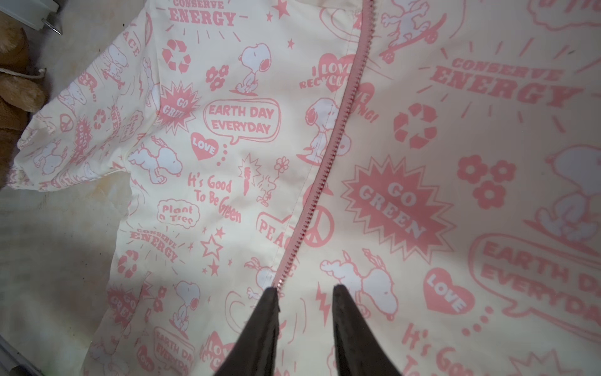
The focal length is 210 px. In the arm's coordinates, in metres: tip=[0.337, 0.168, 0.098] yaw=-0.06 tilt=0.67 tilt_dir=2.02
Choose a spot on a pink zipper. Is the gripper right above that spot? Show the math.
Pink zipper: pixel (328, 156)
Spot straight below the gripper: (338, 265)
Gap right in the picture ≈ -0.005 m
Gap up in the picture ≈ 0.080 m
Picture right, in the arm's axes = (cos(yaw), sin(yaw)) = (cos(-0.06), sin(-0.06)) = (0.998, -0.060)
Picture up, in the arm's axes = (-sin(yaw), cos(yaw)) = (0.060, 0.998)
Move = gap right × picture right + gap up × picture up = -0.005 × (0.998, -0.060) + 0.080 × (0.060, 0.998) = (0.000, 0.080) m
Target = tip + move = (0.337, 0.168) + (0.000, 0.080) = (0.337, 0.248) m
Distance to move = √(0.000² + 0.080²) = 0.080 m
Lined up (within 0.02 m)? 0.080 ≥ 0.02, so no
